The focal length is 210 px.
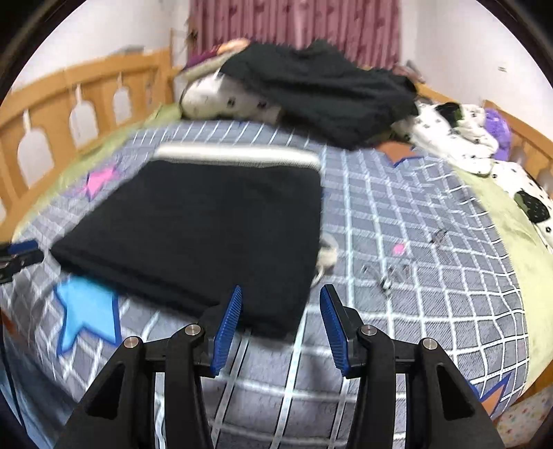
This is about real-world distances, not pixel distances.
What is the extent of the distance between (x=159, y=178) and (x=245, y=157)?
132mm

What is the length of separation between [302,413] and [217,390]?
6.4cm

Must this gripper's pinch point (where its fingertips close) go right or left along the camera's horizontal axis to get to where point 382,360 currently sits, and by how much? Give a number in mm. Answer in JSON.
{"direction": "right", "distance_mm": 33}

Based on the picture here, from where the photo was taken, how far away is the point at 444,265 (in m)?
0.217

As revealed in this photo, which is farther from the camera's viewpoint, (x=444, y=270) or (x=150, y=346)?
(x=444, y=270)

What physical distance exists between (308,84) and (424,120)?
61.7 centimetres

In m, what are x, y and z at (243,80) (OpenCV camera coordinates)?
(-0.098, -0.416, 0.458)

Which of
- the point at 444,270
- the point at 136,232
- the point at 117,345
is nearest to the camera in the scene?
the point at 117,345

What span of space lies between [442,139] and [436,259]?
2.067ft

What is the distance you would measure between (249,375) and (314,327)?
6.8 cm

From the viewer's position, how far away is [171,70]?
0.785 m

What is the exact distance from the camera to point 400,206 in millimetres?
311

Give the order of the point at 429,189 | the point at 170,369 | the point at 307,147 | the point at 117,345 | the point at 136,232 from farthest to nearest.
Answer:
the point at 307,147
the point at 429,189
the point at 136,232
the point at 117,345
the point at 170,369

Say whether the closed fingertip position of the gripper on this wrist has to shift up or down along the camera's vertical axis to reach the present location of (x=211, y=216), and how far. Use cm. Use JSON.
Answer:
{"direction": "up", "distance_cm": 5.5}

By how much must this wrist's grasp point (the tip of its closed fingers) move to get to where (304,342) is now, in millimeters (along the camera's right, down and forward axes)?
(18, 50, 28)

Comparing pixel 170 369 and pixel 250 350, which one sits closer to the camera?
pixel 170 369

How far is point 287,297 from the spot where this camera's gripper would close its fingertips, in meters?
0.025

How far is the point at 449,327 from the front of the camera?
15.6 centimetres

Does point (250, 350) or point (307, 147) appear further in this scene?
point (307, 147)

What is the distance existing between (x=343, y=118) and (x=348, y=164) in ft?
0.414

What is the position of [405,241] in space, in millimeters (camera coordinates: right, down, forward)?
(167, 9, 249)

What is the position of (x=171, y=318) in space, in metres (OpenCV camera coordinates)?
(-0.096, 0.074, 0.162)

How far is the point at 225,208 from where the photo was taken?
0.710 ft

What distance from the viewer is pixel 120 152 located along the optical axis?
48.3cm

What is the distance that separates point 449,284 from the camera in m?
0.196

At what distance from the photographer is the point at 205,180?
25.7 centimetres

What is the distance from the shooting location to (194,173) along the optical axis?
10.66 inches
